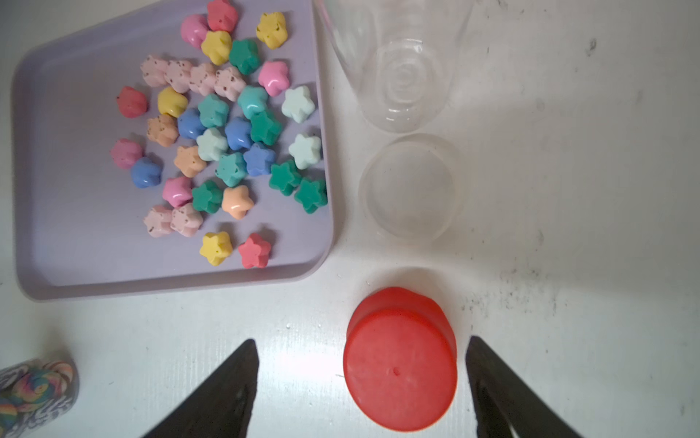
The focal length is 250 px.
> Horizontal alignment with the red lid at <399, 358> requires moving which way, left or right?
right
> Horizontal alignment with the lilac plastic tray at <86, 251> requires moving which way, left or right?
left
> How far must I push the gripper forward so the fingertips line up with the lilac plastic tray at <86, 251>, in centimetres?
about 11.7 cm
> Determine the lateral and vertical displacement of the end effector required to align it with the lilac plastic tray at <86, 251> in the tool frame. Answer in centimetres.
left by 24.2 cm / down by 3.7 cm
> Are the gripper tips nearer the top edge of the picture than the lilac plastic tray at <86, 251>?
no
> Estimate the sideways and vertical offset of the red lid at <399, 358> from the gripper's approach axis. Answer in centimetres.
right by 2.5 cm / down by 4.6 cm
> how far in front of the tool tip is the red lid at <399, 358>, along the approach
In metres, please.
about 0.031 m
